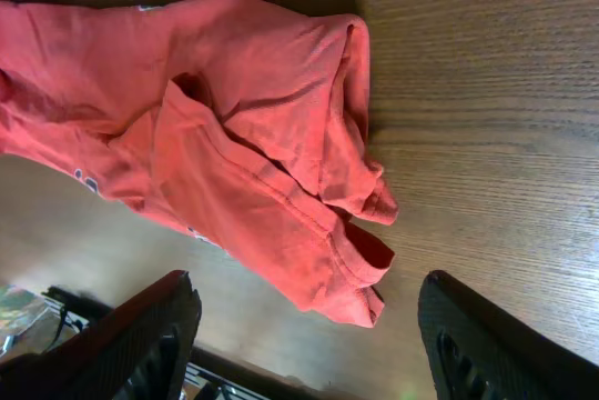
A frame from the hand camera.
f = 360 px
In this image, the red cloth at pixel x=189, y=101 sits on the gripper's left.
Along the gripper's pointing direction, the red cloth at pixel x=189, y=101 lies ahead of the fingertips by 152 millimetres.
